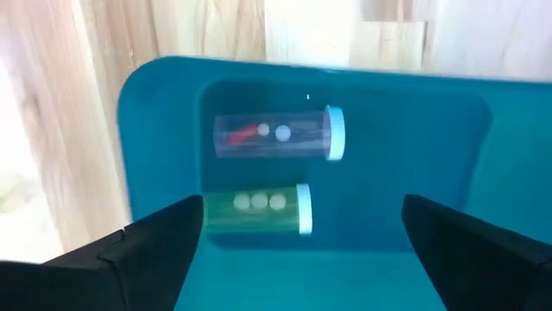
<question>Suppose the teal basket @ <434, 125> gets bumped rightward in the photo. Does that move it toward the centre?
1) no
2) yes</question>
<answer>1</answer>
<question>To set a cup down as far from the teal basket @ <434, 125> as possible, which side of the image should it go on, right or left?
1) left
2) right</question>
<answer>1</answer>
